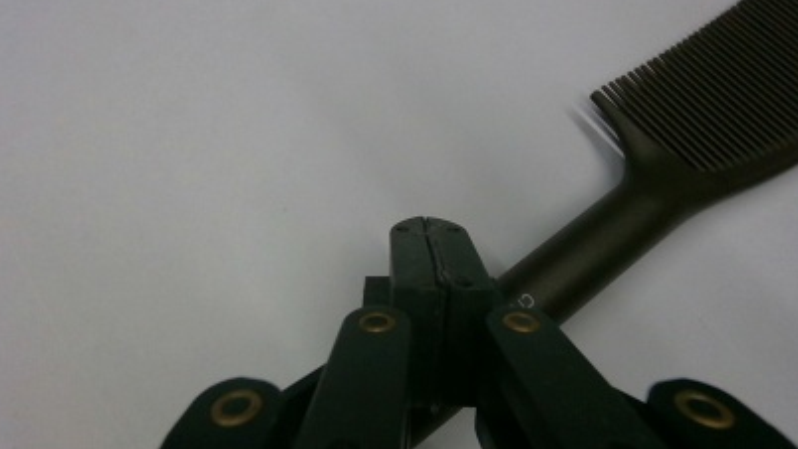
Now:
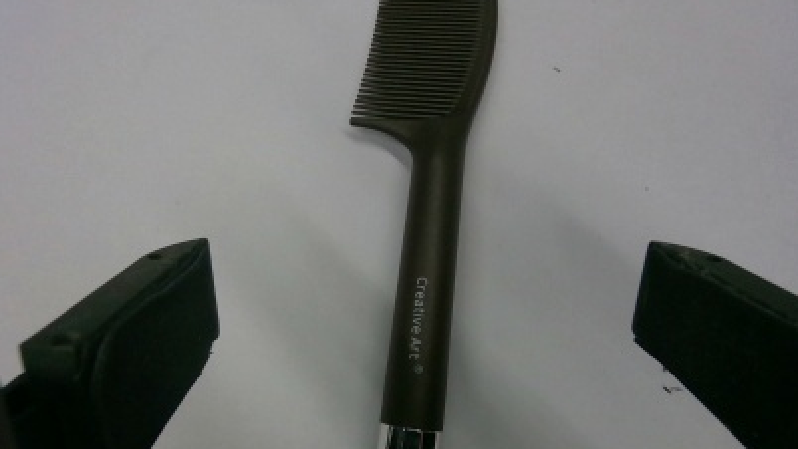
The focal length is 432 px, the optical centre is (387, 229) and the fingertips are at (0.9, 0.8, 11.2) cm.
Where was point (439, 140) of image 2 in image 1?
[669, 189]
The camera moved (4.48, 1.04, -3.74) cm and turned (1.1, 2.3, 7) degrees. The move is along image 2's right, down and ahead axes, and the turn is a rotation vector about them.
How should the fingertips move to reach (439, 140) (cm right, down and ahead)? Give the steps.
In image 1: (669, 189)
Lens distortion: small
With the camera's turn undone = (669, 189) rotated by (-1.1, -2.3, -7) degrees = (638, 166)
Shift in x = 638 - 439 = 199 px
Pixels from centre = 638 - 387 = 251 px
Depth = (focal length × move right - pixels from centre × move ahead) / shift = (432 × 4.48 - 251 × (-3.74)) / 199 = (1935.36 - (-938.74)) / 199 = 2874.1 / 199 = 14.4 cm
Right of the camera = (x - centre x) × depth / focal length = (439 - 387) × 14.4 / 432 = 1.7 cm
Down from the camera = (y - centre y) × depth / focal length = (140 - 229) × 14.4 / 432 = -3.0 cm
From the fingertips = (right, down, depth) - fingertips = (1.7, -3.0, 14.4) - (0.9, 0.8, 11.2) = (0.8, -3.8, 3.2) cm
Between the fingers? no
